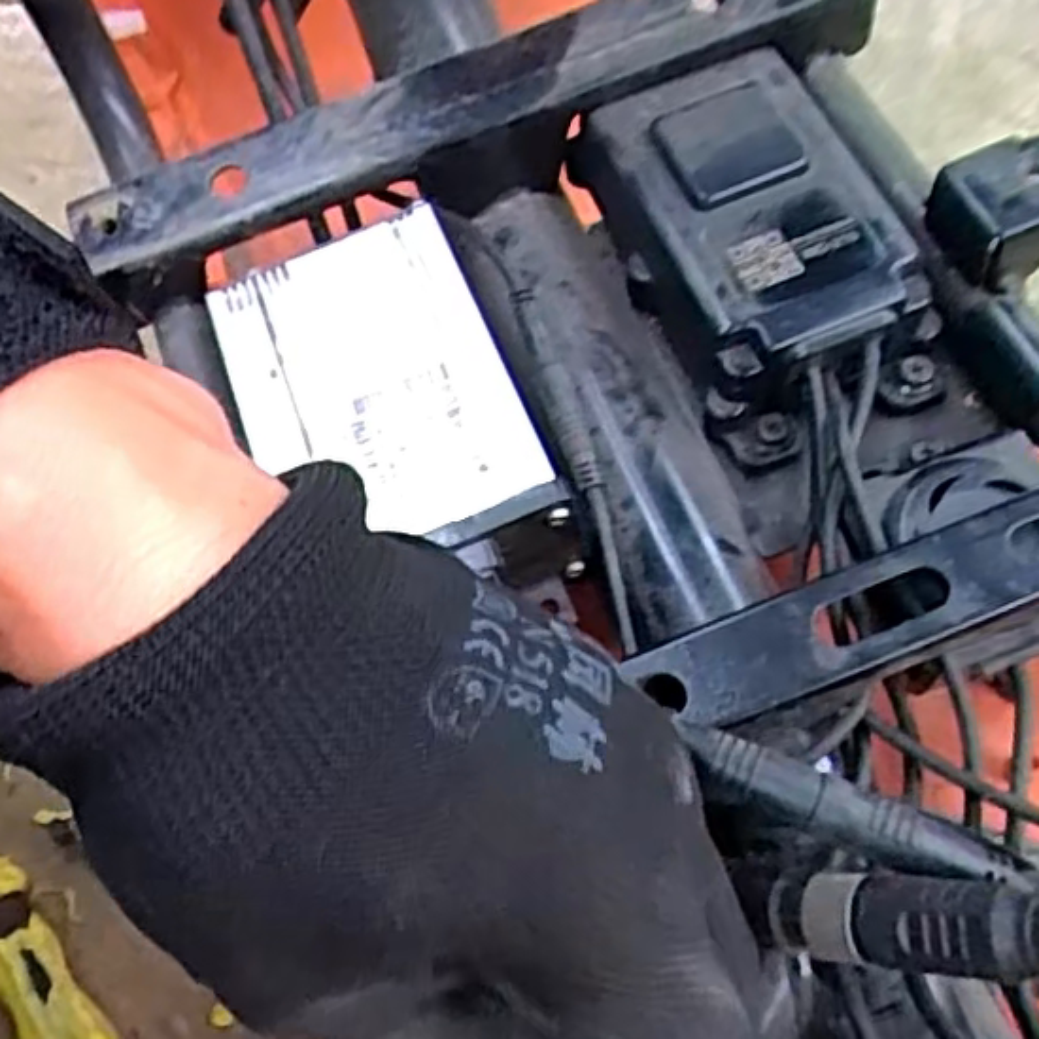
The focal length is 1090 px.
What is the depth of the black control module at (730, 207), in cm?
28.8
